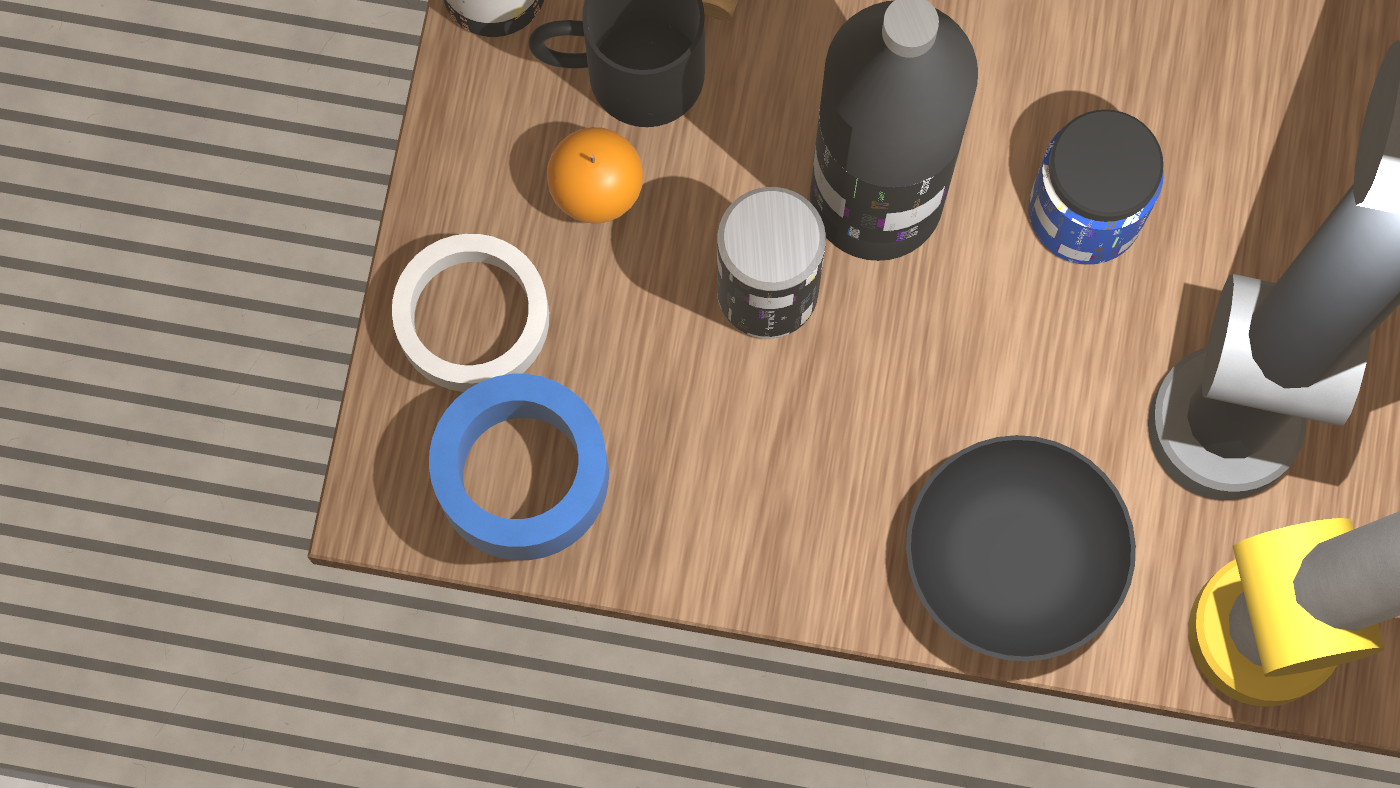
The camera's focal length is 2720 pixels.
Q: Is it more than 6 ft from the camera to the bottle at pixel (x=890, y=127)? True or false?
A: False
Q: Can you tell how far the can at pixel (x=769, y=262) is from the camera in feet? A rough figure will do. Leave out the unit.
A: 5
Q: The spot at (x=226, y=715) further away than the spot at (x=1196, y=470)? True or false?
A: True
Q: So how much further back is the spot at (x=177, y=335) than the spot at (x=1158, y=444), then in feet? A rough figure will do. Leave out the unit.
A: 2
